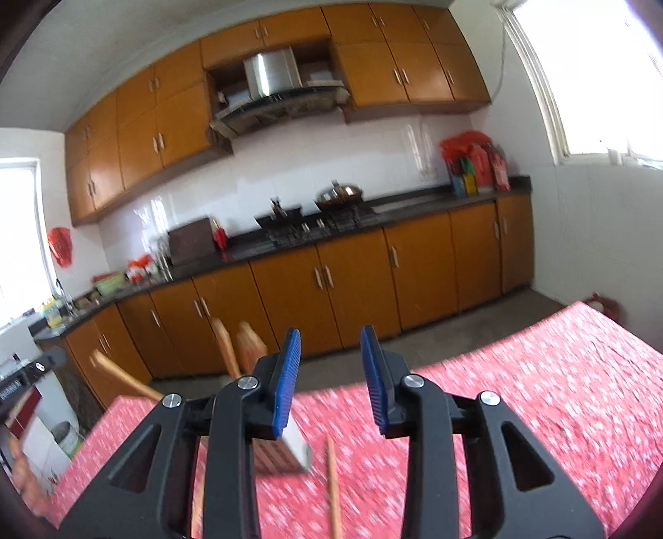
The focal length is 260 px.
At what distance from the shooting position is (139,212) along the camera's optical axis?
1702 mm

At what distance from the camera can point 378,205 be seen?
1811 millimetres

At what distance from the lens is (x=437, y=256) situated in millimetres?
1373

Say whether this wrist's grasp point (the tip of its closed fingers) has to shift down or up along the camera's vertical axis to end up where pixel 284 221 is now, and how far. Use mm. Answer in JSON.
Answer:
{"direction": "up", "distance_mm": 318}

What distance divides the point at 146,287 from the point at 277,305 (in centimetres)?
88.8

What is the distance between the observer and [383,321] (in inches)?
57.58

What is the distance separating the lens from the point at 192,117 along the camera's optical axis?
1238mm

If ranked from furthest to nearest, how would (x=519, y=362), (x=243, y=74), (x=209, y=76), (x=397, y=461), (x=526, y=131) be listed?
(x=243, y=74), (x=209, y=76), (x=526, y=131), (x=519, y=362), (x=397, y=461)

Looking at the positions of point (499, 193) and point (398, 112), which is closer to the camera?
point (499, 193)

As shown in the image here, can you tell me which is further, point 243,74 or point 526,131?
point 243,74

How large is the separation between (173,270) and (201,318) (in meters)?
0.464

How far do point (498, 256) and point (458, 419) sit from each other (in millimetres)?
1702

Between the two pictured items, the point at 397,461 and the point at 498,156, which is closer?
the point at 397,461

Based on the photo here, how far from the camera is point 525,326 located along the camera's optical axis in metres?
1.188

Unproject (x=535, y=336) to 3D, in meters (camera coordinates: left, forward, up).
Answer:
(-0.403, 0.372, -0.133)

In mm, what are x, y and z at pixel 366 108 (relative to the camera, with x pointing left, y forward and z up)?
(-221, 1363, 1007)

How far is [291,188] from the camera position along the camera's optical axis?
1753 mm

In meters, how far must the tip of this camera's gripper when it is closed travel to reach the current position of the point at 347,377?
1.293

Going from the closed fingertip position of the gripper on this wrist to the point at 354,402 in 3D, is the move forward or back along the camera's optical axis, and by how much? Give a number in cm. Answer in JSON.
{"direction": "forward", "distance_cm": 24.7}

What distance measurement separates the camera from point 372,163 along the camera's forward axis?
1.745 metres

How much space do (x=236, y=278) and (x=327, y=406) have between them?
3.583 ft

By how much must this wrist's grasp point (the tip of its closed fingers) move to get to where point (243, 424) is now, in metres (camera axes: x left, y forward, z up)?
(0.024, -0.074, -0.004)

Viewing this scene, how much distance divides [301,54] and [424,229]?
150.4 centimetres

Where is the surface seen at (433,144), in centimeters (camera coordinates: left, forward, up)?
(-80.7, 172.8, 98.7)

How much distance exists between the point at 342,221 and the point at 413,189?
2.379 ft

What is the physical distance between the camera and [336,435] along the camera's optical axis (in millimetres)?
316

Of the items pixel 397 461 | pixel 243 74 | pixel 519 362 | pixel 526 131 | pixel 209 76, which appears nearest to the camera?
pixel 397 461
